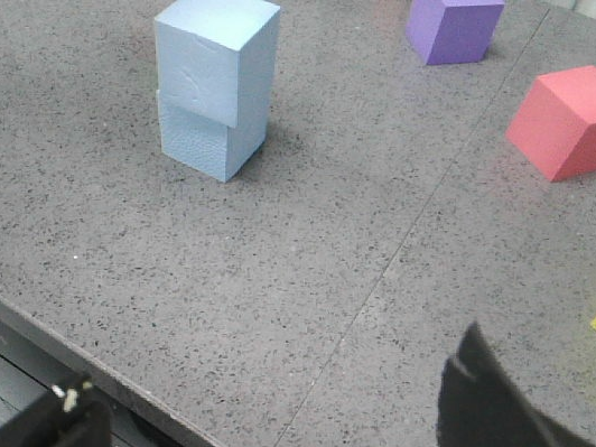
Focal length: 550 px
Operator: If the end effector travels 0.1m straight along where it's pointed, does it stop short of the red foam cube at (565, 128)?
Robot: Yep.
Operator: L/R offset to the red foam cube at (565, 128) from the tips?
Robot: 22.9cm to the right to line up with the red foam cube at (565, 128).
